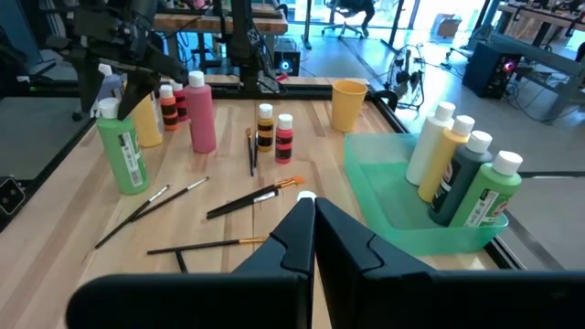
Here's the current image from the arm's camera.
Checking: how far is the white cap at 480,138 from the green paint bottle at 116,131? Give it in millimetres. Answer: 524 millimetres
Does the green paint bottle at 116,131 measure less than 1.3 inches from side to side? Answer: no
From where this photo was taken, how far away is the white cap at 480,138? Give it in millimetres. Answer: 413 millimetres
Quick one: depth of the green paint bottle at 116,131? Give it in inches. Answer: 17.0 inches
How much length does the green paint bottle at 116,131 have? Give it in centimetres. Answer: 16.3 centimetres
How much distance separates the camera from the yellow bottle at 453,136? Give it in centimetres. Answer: 46.1 centimetres
